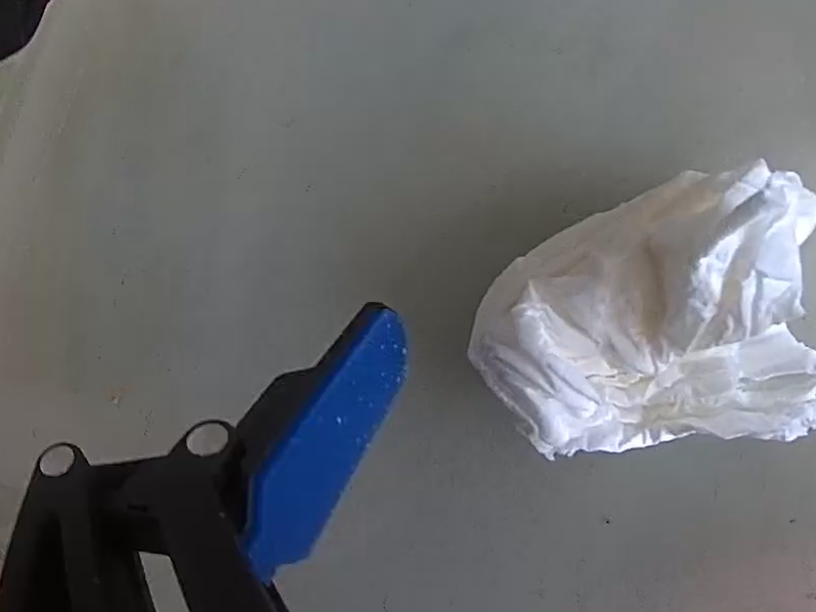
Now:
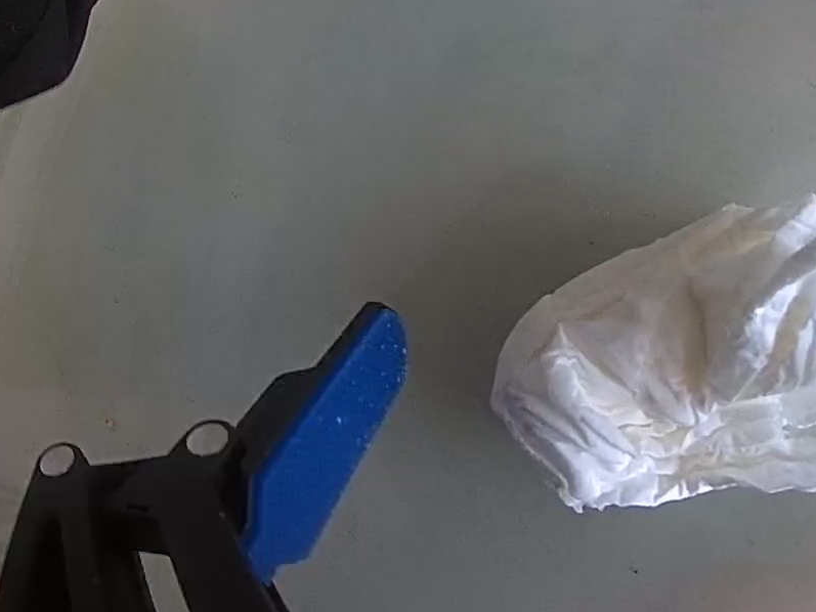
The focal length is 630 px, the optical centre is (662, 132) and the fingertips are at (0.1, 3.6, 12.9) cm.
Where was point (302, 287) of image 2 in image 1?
[299, 273]
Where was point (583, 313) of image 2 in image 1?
[552, 271]
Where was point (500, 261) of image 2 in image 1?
[484, 233]
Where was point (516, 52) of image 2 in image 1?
[496, 37]
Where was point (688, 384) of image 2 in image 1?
[647, 335]
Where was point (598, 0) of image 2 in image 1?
out of view
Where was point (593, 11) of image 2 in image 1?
out of view
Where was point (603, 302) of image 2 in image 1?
[571, 260]
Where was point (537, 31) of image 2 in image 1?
[515, 16]
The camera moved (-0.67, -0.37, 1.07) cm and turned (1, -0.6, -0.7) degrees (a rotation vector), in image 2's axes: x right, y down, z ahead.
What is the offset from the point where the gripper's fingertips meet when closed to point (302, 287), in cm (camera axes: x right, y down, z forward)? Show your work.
Same point in image 1: (299, 273)
Lens distortion: too large to triangulate
Estimated depth ≈ 14.6 cm
Right of the camera ≈ -9.7 cm
Down from the camera ≈ 4.2 cm
From the fingertips = (right, down, depth) − fingertips = (-9.7, 4.2, 14.6) − (0.1, 3.6, 12.9) = (-9.8, 0.6, 1.7) cm
Is that point where the fingertips would close? no
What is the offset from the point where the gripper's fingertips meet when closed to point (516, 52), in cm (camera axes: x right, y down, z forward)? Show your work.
Same point in image 1: (496, 37)
Lens distortion: too large to triangulate
Estimated depth ≈ 16.7 cm
Right of the camera ≈ -4.0 cm
Down from the camera ≈ -2.2 cm
From the fingertips = (right, down, depth) − fingertips = (-4.0, -2.2, 16.7) − (0.1, 3.6, 12.9) = (-4.1, -5.8, 3.8) cm
Is that point where the fingertips would close? no
